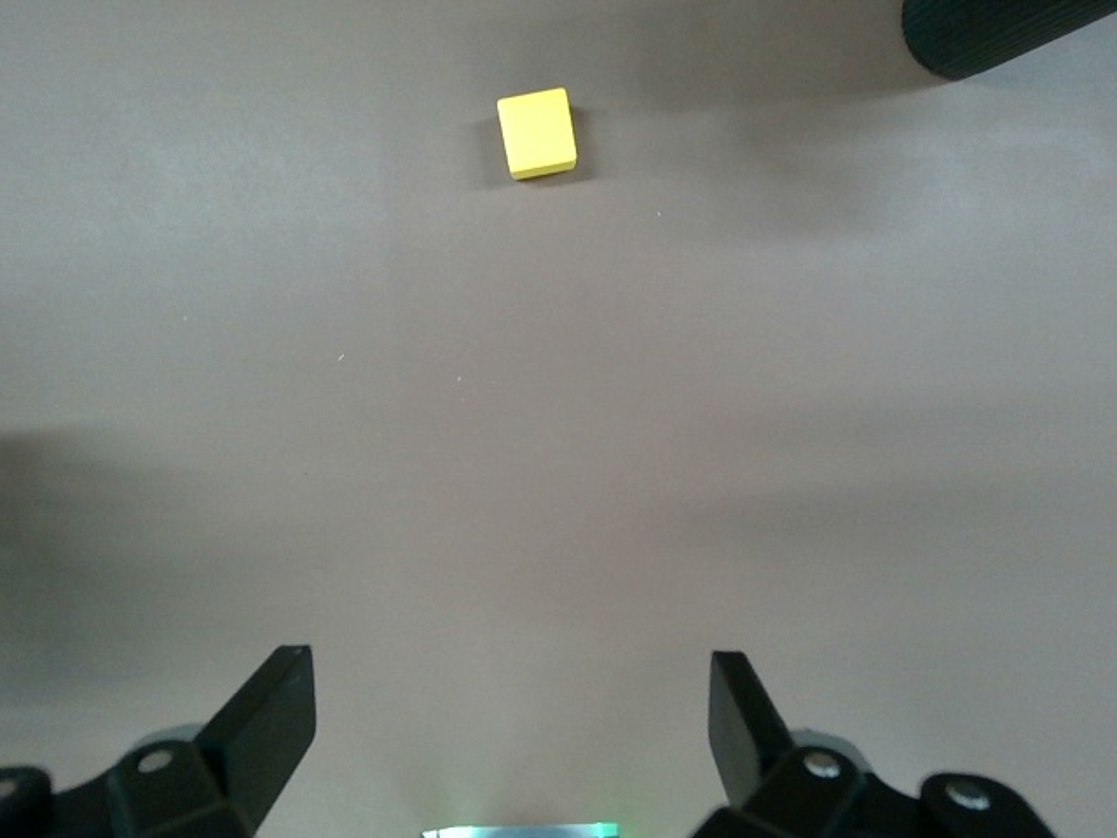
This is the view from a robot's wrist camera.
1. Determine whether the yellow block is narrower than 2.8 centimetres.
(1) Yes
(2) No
(2) No
